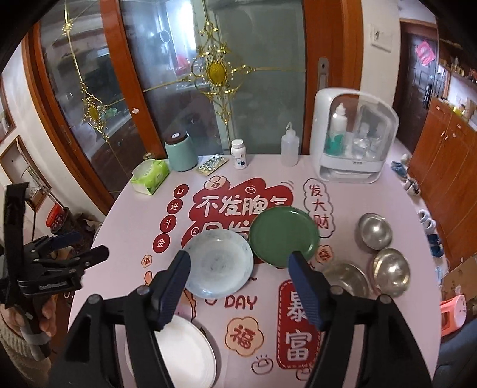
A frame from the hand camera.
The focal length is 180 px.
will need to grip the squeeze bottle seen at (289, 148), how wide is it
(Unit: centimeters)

Something like 6.3 cm.

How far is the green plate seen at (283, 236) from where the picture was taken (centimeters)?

Roughly 45.2 cm.

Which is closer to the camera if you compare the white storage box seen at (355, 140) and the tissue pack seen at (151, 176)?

It's the white storage box.

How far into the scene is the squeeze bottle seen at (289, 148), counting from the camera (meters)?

I'd estimate 0.577 m.

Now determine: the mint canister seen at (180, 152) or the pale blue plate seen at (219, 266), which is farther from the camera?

That would be the mint canister.

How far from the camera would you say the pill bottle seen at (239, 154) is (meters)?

Roughly 0.597 m from the viewpoint.

